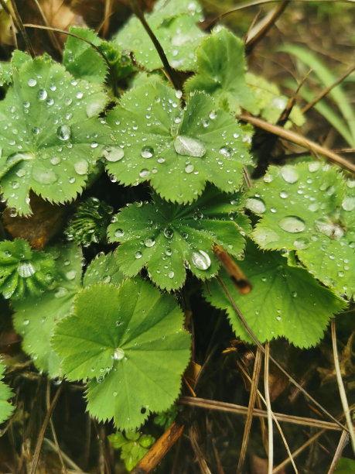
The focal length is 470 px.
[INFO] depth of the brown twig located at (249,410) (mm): 187
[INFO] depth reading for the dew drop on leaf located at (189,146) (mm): 179
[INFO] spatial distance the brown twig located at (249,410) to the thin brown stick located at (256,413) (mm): 6
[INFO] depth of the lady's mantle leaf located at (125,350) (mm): 177
